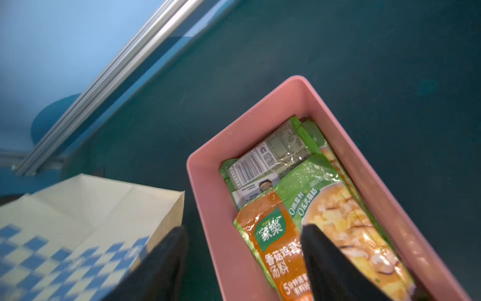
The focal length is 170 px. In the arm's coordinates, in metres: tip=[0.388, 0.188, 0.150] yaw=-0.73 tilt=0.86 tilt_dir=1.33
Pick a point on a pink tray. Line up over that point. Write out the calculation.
Pink tray: at (294, 98)
Where the gripper would land: (290, 221)
Error right in the picture ≈ 0.018 m
Error up in the picture ≈ 0.122 m
Picture right, in the arm's axes = (cos(yaw), sin(yaw)) = (cos(-0.73), sin(-0.73)) = (0.745, -0.667)
Picture up, in the arm's axes = (-sin(yaw), cos(yaw)) = (0.667, 0.745)
Move = error right × picture right + error up × picture up = 0.018 × (0.745, -0.667) + 0.122 × (0.667, 0.745) = (0.095, 0.079) m
Goal = tip + move = (0.388, 0.188) + (0.095, 0.079) = (0.483, 0.267) m
Length of the move = √(0.095² + 0.079²) = 0.124 m
Lined up to begin with (within 0.02 m)? 0.124 ≥ 0.02, so no
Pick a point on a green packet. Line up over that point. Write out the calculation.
Green packet: at (252, 172)
Where the gripper would land: (290, 221)
Error right in the picture ≈ -0.045 m
Error up in the picture ≈ 0.051 m
Picture right, in the arm's axes = (cos(yaw), sin(yaw)) = (cos(-0.73), sin(-0.73)) = (0.745, -0.667)
Picture up, in the arm's axes = (-sin(yaw), cos(yaw)) = (0.667, 0.745)
Move = error right × picture right + error up × picture up = -0.045 × (0.745, -0.667) + 0.051 × (0.667, 0.745) = (0.000, 0.068) m
Goal = tip + move = (0.388, 0.188) + (0.000, 0.068) = (0.388, 0.256) m
Length of the move = √(0.000² + 0.068²) = 0.068 m
Lined up to begin with (within 0.02 m)? 0.068 ≥ 0.02, so no
